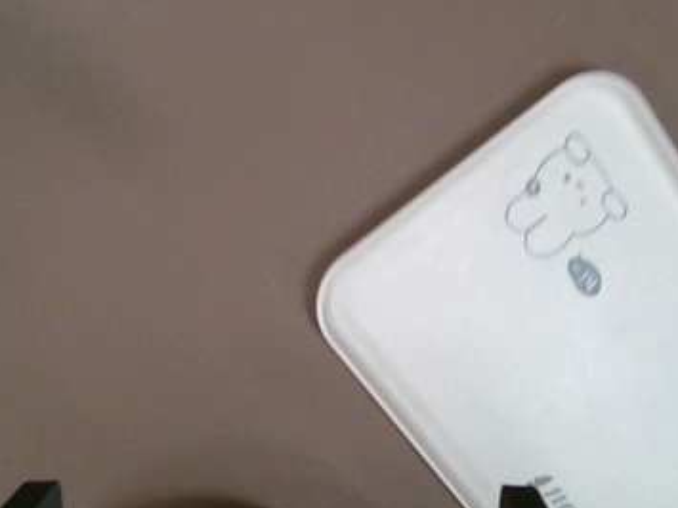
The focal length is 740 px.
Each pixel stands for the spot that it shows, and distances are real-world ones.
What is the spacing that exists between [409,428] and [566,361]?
0.103m

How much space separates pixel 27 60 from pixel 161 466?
23.5cm

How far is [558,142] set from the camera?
1.376 ft

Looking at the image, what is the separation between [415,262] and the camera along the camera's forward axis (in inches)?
16.51

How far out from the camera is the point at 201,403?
1.384 feet

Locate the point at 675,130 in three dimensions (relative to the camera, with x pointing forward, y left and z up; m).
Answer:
(0.432, -0.196, 0.072)

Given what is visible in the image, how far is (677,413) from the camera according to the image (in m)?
0.465

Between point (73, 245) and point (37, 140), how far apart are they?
58 millimetres

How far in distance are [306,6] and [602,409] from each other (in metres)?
0.296

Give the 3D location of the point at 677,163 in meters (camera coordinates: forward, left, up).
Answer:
(0.432, -0.197, 0.053)

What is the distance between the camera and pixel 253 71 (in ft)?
1.282

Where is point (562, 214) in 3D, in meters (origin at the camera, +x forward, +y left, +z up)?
(0.429, -0.129, 0.023)

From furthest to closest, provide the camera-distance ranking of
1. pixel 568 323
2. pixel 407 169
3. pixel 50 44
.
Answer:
pixel 568 323
pixel 407 169
pixel 50 44

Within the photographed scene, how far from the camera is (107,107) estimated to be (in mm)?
383

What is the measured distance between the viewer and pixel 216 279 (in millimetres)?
409

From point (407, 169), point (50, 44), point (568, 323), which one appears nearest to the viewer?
point (50, 44)

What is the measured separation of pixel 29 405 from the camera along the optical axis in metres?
0.408

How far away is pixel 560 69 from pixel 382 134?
0.107 meters

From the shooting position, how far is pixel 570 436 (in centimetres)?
45.6

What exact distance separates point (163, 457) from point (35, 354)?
9.3 cm

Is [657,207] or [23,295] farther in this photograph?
[657,207]

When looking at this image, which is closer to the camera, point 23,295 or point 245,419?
point 23,295
